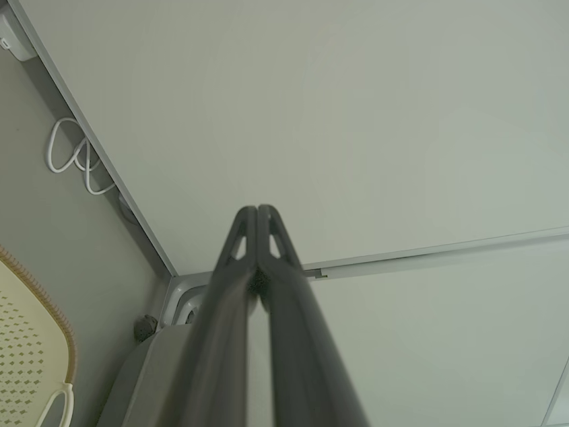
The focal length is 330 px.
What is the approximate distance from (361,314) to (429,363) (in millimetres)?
363

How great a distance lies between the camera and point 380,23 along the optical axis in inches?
21.98

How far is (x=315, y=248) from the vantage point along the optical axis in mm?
898

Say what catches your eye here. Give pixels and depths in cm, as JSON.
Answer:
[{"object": "pale panel", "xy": [374, 95], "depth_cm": 63.8}]

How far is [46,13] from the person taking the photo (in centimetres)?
53.2

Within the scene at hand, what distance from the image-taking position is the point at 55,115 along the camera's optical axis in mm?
677

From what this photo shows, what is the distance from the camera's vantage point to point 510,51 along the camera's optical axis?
58.5 centimetres

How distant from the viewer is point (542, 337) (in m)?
1.084

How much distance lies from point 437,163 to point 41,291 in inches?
29.83

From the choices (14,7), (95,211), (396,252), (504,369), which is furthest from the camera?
(504,369)

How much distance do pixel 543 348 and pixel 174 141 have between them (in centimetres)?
131.4

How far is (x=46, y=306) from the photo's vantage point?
427mm

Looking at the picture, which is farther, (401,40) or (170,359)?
(170,359)

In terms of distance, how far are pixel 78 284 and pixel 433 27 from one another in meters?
0.855

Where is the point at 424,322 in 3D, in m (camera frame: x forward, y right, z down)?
(1.066, 0.436, 0.340)

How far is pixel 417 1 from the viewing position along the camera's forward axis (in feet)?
1.761

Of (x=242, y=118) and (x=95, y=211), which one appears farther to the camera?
(x=95, y=211)

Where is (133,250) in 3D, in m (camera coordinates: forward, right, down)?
(0.899, -0.418, 0.102)
